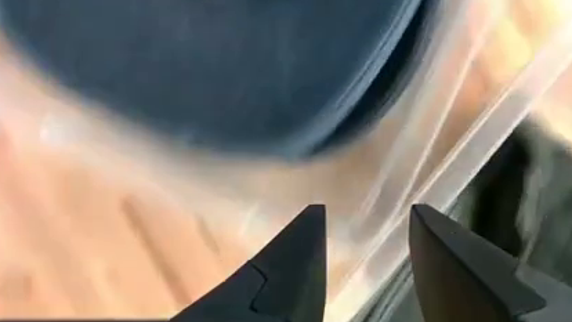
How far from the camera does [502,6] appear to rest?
0.969 feet

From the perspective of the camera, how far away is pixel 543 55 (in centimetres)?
29.3

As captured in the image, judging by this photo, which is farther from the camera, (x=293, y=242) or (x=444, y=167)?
(x=444, y=167)

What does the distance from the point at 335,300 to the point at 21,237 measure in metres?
0.24

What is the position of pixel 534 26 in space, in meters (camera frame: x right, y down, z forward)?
(0.172, -0.093, 0.293)

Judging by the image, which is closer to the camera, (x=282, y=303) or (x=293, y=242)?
(x=282, y=303)

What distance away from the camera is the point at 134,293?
0.35m

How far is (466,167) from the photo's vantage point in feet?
0.98

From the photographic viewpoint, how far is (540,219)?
27.4 cm

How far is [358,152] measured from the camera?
1.042ft

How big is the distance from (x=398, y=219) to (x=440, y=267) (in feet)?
0.78

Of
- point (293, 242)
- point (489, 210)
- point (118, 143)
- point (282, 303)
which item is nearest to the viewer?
point (282, 303)

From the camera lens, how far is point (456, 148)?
11.94 inches

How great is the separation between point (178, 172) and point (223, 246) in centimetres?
6.3

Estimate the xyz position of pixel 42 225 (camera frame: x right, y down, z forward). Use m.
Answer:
(-0.181, 0.048, 0.357)

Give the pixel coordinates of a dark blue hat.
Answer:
(212, 18)

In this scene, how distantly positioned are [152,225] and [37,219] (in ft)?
0.29

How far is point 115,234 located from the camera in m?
0.35
